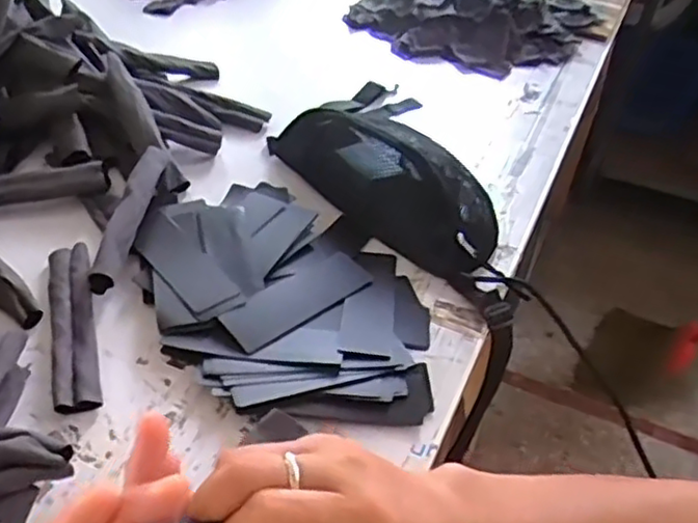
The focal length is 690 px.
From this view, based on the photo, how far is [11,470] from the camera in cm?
42.4

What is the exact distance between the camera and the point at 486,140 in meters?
0.865

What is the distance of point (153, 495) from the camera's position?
0.842ft

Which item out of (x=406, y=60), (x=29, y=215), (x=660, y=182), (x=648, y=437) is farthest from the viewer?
(x=660, y=182)

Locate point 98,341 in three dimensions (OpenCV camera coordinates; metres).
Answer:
(-0.215, 0.069, 0.589)

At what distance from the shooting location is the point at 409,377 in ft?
1.842

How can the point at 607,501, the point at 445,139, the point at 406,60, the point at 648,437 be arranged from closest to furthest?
1. the point at 607,501
2. the point at 445,139
3. the point at 406,60
4. the point at 648,437

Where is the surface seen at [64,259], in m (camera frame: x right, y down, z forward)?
(-0.264, -0.001, 0.639)

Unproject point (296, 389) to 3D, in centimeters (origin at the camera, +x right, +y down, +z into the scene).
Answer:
(-4.1, 10.0, 53.9)

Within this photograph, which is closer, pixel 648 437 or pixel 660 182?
pixel 648 437

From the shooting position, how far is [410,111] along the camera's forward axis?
90.2 cm

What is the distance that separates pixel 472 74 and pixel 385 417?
25.01 inches

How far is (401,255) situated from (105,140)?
36.2 cm

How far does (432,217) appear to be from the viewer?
67.0 centimetres

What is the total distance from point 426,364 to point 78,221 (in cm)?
37.7

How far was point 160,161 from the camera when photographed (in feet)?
2.382

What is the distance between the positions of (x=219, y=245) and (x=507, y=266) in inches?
11.34

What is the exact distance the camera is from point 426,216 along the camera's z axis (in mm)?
676

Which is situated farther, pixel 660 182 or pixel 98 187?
pixel 660 182

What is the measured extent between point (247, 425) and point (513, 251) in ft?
1.097

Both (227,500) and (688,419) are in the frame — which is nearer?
(227,500)

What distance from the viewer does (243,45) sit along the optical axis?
3.993ft

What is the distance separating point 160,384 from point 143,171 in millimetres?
247
